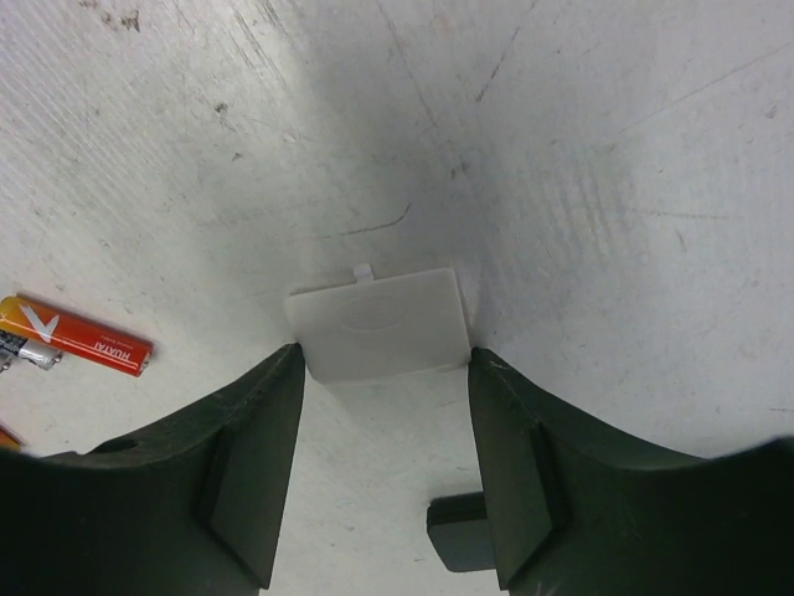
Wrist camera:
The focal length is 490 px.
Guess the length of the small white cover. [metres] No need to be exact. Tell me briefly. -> 0.05 m end to end.
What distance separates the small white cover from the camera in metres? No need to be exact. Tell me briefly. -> 0.14 m.
